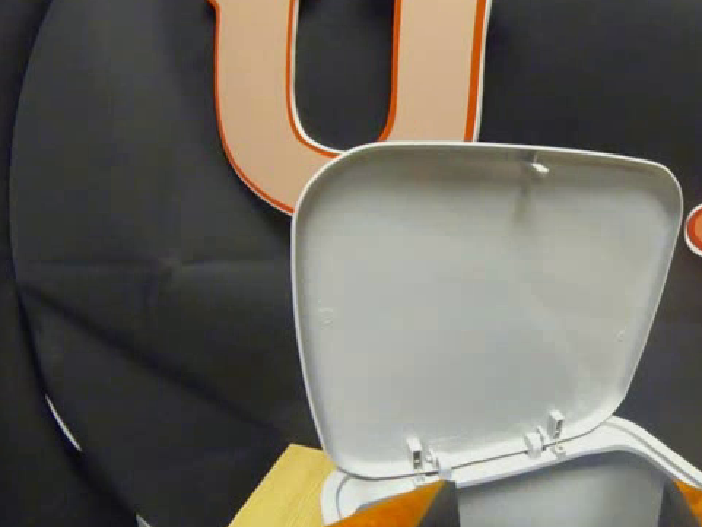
How far is the point at (x=431, y=79) from me, looking through this camera?
A. 7.2 centimetres
B. 14.8 centimetres
C. 30.4 centimetres
Answer: C.
depth of the point at (x=365, y=283)
A. 39.0 centimetres
B. 20.4 centimetres
Answer: B.
what depth is the point at (x=548, y=260) at
A. 20.7 centimetres
B. 12.8 centimetres
C. 7.9 centimetres
D. 33.5 centimetres
Answer: A.
How far away from the viewer does the point at (x=243, y=352) sit?
A. 51.3 centimetres
B. 75.0 centimetres
C. 24.0 centimetres
D. 35.1 centimetres
Answer: A.
In this picture, how far from the camera is the point at (x=666, y=343)?
A. 31.8 centimetres
B. 66.7 centimetres
Answer: A.
Is the point at (x=421, y=171) more distant from the camera than 42 centimetres?
A. Yes
B. No
Answer: B.
